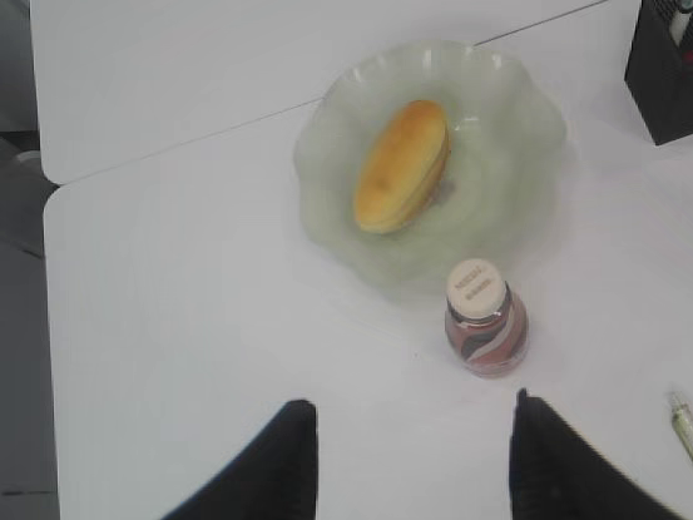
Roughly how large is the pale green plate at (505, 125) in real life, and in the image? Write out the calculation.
Actual size ≈ 21.4 cm
Edge pixels: (358, 272), (495, 52)
Size in the image = √((495 - 358)² + (272 - 52)²) = 259 px
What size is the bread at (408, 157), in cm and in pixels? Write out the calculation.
Actual size ≈ 11.8 cm
Edge pixels: (371, 232), (435, 103)
Size in the image = √((435 - 371)² + (232 - 103)²) = 144 px
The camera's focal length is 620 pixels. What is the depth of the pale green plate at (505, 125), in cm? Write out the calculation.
Depth = focal length · actual size / size in the image = 620 · 21.4 / 259 = 51.2 cm
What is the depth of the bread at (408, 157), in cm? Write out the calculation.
Depth = focal length · actual size / size in the image = 620 · 11.8 / 144 = 50.8 cm
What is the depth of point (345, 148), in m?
0.533
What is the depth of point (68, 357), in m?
0.563
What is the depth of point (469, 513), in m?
0.458
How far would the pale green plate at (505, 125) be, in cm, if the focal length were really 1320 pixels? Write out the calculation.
Depth = focal length · actual size / size in the image = 1320 · 21.4 / 259 = 109.1 cm
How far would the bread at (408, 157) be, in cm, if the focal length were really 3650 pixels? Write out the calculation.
Depth = focal length · actual size / size in the image = 3650 · 11.8 / 144 = 299.1 cm
